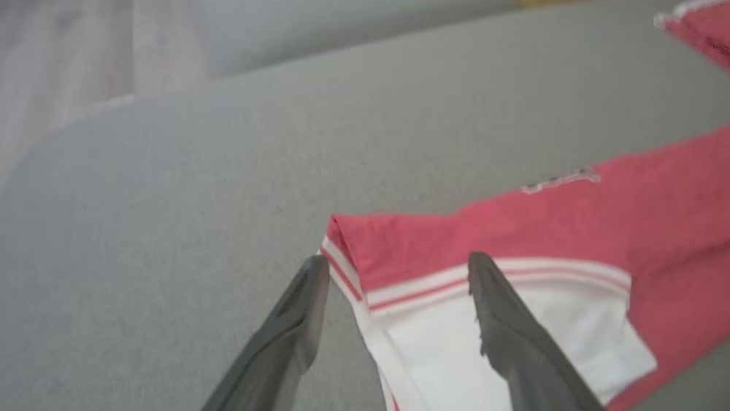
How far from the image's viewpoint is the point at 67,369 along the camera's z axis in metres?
0.217

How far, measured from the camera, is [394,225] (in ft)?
0.736

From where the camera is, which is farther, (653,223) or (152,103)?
(152,103)

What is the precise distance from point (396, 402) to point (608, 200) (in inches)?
8.13

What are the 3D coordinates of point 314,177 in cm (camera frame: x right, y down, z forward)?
(-4.0, -2.2, 29.5)

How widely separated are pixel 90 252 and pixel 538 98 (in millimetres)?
401

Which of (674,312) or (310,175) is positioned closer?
(674,312)

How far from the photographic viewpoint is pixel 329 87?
382 millimetres

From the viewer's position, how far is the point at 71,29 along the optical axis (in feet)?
4.857

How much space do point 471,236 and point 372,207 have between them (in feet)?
0.262

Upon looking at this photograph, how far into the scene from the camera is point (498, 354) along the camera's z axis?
0.076m

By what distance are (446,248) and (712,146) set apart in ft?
0.894

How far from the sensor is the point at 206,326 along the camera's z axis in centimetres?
22.3

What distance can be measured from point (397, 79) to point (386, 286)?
0.814ft

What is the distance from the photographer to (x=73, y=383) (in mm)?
211

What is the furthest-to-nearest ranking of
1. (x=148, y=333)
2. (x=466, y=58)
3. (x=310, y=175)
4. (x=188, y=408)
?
(x=466, y=58) > (x=310, y=175) > (x=148, y=333) > (x=188, y=408)

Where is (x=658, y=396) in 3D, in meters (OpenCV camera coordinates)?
(0.181, 0.117, 0.192)

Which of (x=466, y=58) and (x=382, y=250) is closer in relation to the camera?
(x=382, y=250)

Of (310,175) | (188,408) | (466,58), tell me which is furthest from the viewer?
(466,58)

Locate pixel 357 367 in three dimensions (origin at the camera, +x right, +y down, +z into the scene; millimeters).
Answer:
(-5, 94, 202)

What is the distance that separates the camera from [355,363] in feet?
0.668

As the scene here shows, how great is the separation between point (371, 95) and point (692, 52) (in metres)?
0.395

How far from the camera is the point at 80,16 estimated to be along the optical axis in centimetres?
156.3
